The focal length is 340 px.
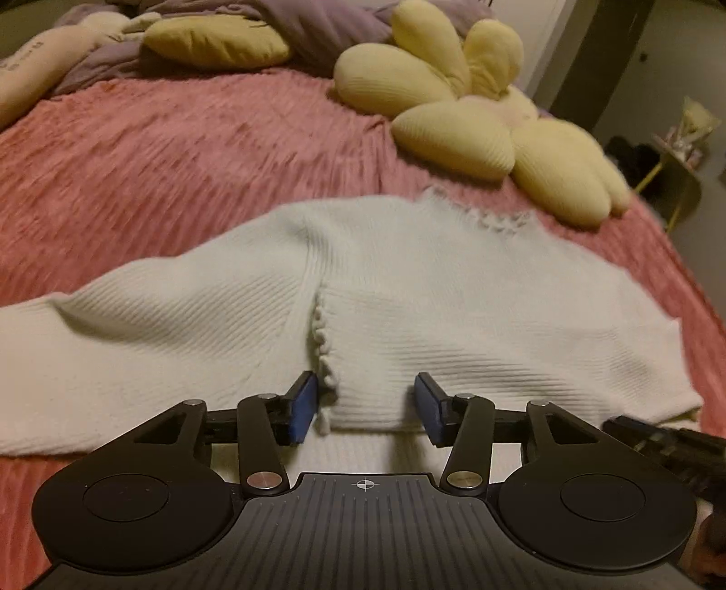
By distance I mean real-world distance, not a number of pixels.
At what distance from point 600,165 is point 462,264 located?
0.402 meters

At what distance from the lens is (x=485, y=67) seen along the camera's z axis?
47.6 cm

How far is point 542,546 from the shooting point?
39 millimetres

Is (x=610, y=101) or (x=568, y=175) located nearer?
(x=568, y=175)

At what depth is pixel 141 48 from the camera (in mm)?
389

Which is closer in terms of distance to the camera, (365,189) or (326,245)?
(326,245)

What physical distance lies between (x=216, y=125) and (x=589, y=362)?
424mm

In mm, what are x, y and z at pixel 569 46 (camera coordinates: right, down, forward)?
(2159, -2655, 2308)

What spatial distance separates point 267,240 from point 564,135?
54.4cm

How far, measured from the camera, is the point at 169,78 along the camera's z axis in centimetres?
41.4

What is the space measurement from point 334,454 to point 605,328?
25.0 centimetres

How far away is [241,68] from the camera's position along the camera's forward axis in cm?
45.3

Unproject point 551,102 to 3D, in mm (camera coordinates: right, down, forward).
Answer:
(2079, -2190, 2886)

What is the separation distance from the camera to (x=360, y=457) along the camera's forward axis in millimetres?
136

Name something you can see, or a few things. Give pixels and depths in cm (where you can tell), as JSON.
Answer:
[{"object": "purple blanket", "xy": [317, 27], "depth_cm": 44.5}, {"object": "pink bedspread", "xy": [181, 159], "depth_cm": 26.2}, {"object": "yellow cushion", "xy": [213, 41], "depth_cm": 39.2}, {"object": "white knitted sweater", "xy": [453, 295], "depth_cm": 21.7}, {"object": "small yellow side table", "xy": [676, 181]}, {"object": "yellow flower-shaped pillow", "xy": [453, 113], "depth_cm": 33.6}]

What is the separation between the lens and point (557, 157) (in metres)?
0.355

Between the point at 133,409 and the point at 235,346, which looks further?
the point at 235,346

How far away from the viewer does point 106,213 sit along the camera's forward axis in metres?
0.203
